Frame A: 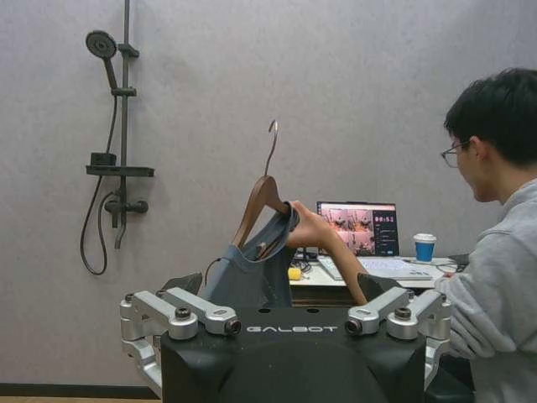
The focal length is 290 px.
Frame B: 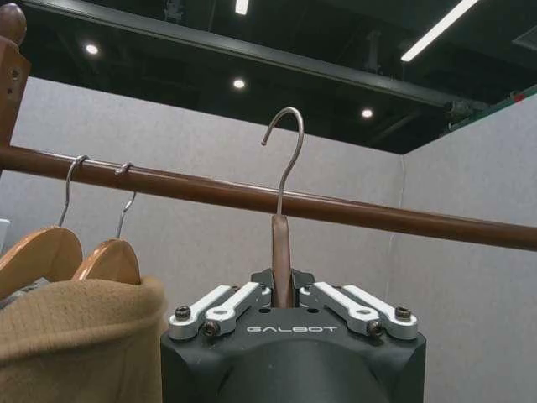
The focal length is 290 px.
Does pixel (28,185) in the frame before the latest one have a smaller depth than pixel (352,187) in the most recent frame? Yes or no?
no
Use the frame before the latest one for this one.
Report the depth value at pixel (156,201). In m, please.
1.38 metres
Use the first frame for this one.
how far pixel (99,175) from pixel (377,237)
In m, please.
1.24 metres
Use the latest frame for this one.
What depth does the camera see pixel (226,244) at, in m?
0.84 metres
